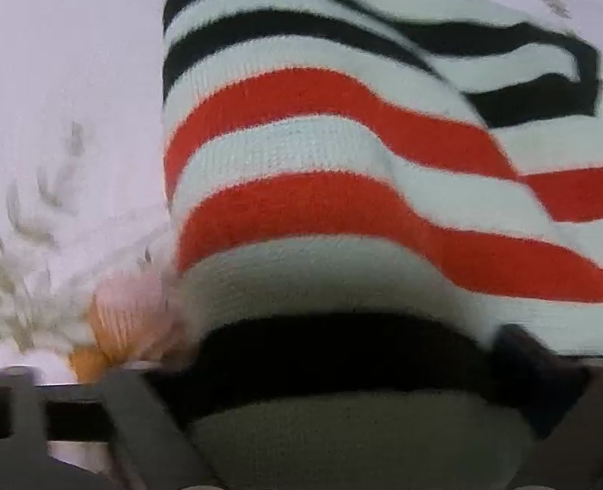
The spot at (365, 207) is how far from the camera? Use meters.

0.125

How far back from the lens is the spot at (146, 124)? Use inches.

7.8

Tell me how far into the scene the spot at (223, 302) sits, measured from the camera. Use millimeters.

116

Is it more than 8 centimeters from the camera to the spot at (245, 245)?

Yes

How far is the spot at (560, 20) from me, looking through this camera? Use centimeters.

28.7

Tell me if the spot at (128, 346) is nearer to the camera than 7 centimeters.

No

